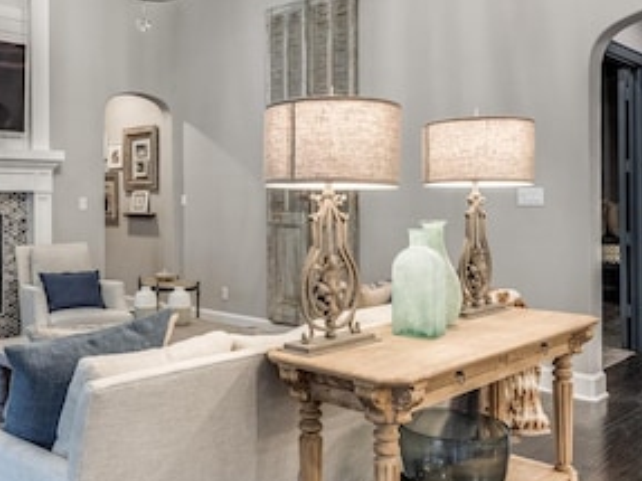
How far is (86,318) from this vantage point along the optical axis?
515 cm

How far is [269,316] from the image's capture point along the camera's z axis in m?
6.98

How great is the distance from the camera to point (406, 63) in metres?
5.81

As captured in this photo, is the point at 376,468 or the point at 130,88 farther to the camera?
the point at 130,88

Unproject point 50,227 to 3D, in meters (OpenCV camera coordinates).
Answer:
(-2.50, -0.11, 6.27)

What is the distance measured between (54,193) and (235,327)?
2.21 m

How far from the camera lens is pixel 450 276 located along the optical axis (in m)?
2.78

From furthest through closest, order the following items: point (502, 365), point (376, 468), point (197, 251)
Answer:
point (197, 251)
point (502, 365)
point (376, 468)

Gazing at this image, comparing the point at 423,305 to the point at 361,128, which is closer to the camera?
the point at 361,128

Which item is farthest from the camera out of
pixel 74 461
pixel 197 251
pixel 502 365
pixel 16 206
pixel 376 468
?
pixel 197 251

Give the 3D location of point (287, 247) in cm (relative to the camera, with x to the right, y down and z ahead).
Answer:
(-34, 6, 673)

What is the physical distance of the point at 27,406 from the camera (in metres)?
2.01

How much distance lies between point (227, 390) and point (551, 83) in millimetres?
3776

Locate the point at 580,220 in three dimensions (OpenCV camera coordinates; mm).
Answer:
(1640, -151, 5117)

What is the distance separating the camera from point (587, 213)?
511cm

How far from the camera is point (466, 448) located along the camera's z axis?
2.64 m

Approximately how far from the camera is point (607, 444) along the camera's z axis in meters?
4.28

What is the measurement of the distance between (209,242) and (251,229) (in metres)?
0.62

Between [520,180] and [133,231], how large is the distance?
626cm

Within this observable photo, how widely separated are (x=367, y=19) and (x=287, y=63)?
889 mm

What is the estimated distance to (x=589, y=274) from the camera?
510cm

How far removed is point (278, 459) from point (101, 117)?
201 inches
